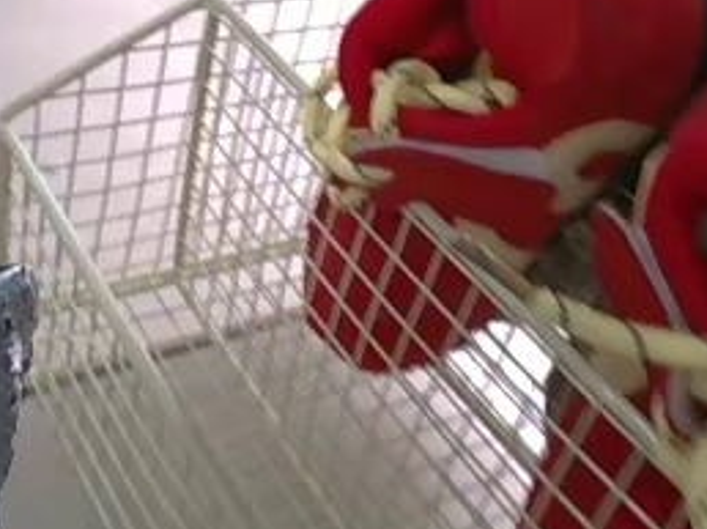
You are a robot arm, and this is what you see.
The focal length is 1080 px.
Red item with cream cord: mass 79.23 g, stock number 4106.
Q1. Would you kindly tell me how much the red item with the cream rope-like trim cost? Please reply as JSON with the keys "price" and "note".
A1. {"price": null, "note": "The price can't be told from the photo."}

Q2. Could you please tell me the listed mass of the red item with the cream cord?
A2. The listed mass of the red item is 79.23 g.

Q3. Please tell me the depth of the surface at (656, 185) as seen from the camera. Give it in centimeters. No need to be exact.
A3. 19

Q4. depth from camera for the spot at (546, 53)
Give it in centimeters. No need to be exact.
A4. 21

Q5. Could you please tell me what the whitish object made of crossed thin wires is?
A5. It is a wire basket.

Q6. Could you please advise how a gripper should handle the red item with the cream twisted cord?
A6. Grip the red part gently; avoid snagging the cord.

